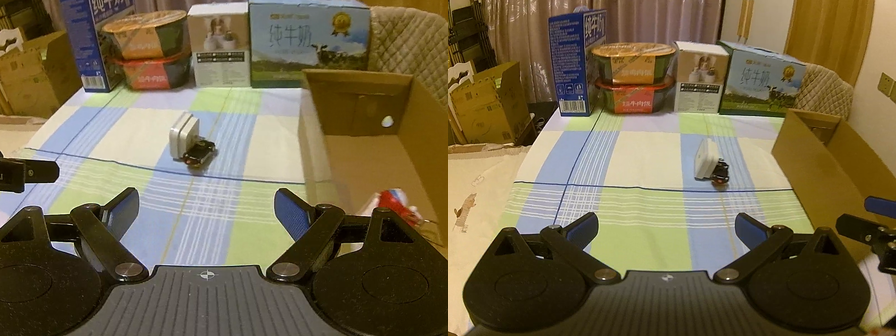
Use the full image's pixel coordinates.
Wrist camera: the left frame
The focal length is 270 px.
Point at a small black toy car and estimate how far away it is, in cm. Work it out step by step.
Location: (200, 153)
Edges: (191, 145), (207, 161)
Size in pixels = sqrt((207 - 191)^2 + (161 - 145)^2) = 23 px
Real size ≈ 3.7 cm
Distance = focal length * real size / size in pixels = 270 * 3.7 / 23 = 43.4 cm
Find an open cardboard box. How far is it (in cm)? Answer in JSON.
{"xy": [423, 138], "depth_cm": 33.3}
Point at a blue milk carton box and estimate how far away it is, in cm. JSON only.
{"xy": [96, 30], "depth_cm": 58.6}
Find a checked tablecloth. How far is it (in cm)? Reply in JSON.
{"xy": [121, 127], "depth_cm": 54.6}
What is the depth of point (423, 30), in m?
0.52
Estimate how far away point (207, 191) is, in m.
0.39
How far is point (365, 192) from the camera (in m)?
0.34
